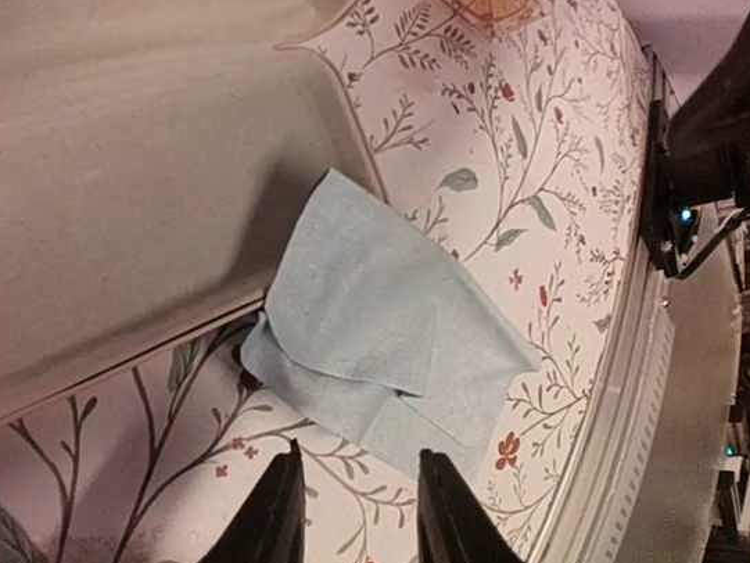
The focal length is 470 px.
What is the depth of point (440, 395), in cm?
16.4
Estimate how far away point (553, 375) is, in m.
0.22
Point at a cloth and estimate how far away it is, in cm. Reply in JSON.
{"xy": [379, 337], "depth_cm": 14.1}
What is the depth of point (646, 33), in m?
0.48
